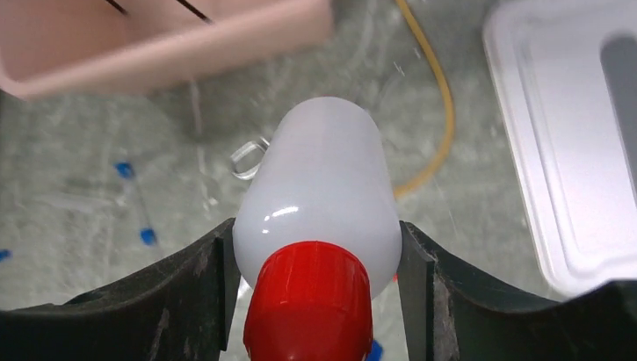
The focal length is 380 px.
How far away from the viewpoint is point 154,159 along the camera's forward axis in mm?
455

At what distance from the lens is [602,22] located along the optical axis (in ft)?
1.093

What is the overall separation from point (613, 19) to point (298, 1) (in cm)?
29.1

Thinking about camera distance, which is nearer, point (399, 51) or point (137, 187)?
point (399, 51)

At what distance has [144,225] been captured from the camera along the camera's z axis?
462 mm

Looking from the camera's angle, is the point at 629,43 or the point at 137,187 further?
the point at 137,187

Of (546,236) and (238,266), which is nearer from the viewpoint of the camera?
(238,266)

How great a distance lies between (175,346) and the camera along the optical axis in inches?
3.42

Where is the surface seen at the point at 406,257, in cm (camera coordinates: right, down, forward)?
(2.9, 2.6, 12.4)

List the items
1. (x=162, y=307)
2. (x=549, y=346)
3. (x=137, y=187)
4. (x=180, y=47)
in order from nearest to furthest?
(x=549, y=346), (x=162, y=307), (x=180, y=47), (x=137, y=187)

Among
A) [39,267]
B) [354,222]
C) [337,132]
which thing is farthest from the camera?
[39,267]

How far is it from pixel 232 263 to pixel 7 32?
0.337 m

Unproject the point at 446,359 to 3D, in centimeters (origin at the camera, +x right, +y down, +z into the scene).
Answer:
(2.8, 3.9, 8.1)

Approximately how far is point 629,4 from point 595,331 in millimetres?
421

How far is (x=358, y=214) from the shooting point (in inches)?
4.67

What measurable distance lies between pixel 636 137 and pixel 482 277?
354mm

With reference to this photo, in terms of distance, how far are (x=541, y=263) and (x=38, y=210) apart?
58.9 centimetres

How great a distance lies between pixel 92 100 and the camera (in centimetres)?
47.0

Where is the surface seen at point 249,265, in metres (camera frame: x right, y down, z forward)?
(-0.022, 0.028, 0.124)

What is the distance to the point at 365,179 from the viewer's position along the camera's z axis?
5.19 inches

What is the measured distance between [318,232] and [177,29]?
407 millimetres

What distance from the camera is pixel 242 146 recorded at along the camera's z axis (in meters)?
0.430

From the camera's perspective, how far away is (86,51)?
399 millimetres
